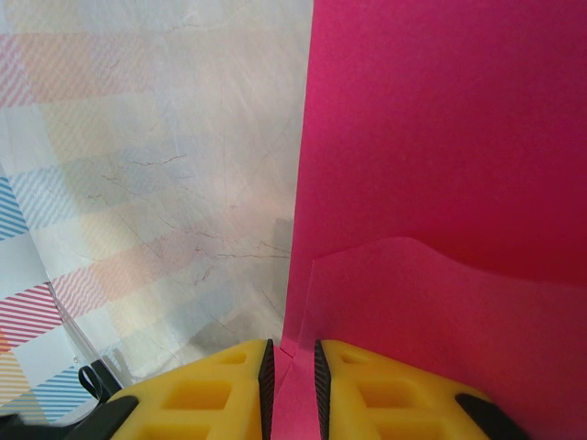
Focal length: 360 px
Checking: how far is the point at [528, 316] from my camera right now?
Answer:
5.2 cm
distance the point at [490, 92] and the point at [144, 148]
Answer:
11.4 cm
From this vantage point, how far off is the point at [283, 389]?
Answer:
11.0 cm
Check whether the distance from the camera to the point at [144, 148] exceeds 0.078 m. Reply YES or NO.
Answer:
YES
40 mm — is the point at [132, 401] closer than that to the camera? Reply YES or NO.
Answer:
NO
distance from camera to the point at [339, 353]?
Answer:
7.9 cm
